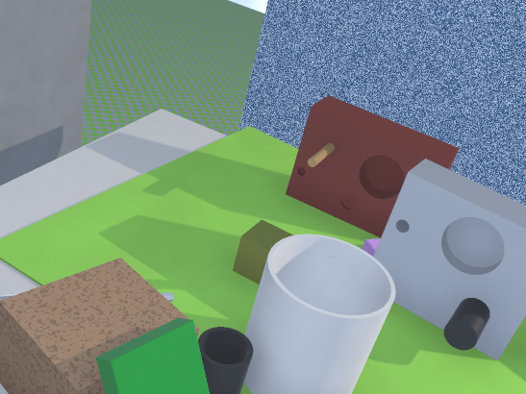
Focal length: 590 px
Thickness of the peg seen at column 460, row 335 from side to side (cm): 2.6
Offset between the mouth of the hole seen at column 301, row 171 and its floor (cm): 0.5
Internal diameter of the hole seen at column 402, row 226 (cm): 1.2
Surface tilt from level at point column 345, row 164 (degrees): 90
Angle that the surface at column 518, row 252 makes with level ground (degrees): 90
